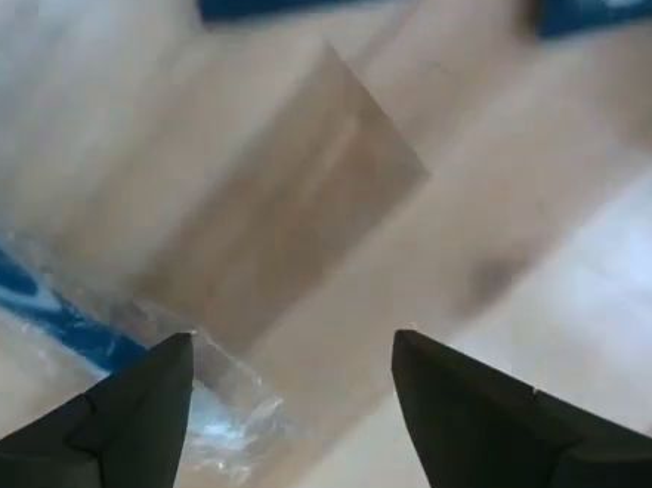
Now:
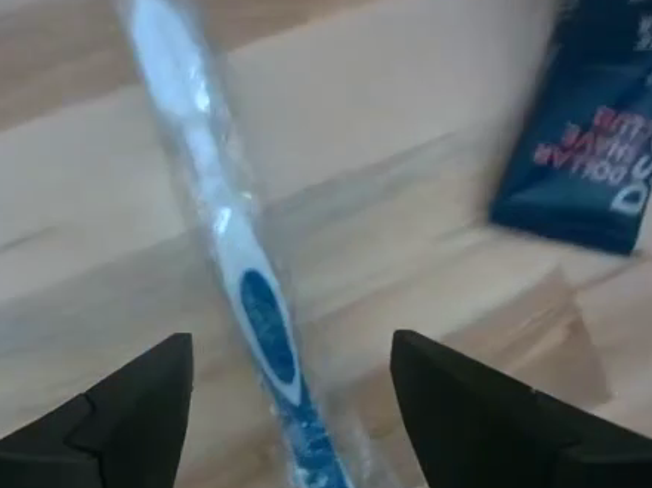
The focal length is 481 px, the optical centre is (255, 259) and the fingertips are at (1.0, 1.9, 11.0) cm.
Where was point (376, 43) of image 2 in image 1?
out of view
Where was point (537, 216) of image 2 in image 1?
out of view
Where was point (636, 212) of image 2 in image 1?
out of view
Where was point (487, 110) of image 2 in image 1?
out of view
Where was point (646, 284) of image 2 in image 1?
[443, 19]
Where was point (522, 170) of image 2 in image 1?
out of view
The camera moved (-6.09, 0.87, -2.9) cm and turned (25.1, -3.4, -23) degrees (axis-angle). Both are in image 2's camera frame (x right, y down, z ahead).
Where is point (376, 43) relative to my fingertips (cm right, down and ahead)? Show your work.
Same point in image 1: out of view, so can't triangulate
Depth by eye ≈ 14.1 cm
Right of the camera = (x − centre x) × depth ÷ focal length = (376 − 255) × 14.1 ÷ 481 = 3.5 cm
Down from the camera = (y − centre y) × depth ÷ focal length = (43 − 259) × 14.1 ÷ 481 = -6.3 cm
From the fingertips = (right, down, depth) − fingertips = (3.5, -6.3, 14.1) − (1.0, 1.9, 11.0) = (2.5, -8.2, 3.1) cm
Would closing now pinch that exact spot? no
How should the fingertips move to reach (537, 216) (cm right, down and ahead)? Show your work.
Same point in image 1: out of view, so can't triangulate
Depth by eye ≈ 13.5 cm
Right of the camera = (x − centre x) × depth ÷ focal length = (537 − 255) × 13.5 ÷ 481 = 7.9 cm
Down from the camera = (y − centre y) × depth ÷ focal length = (216 − 259) × 13.5 ÷ 481 = -1.2 cm
From the fingertips = (right, down, depth) − fingertips = (7.9, -1.2, 13.5) − (1.0, 1.9, 11.0) = (6.9, -3.1, 2.5) cm
Would closing now pinch that exact spot? no
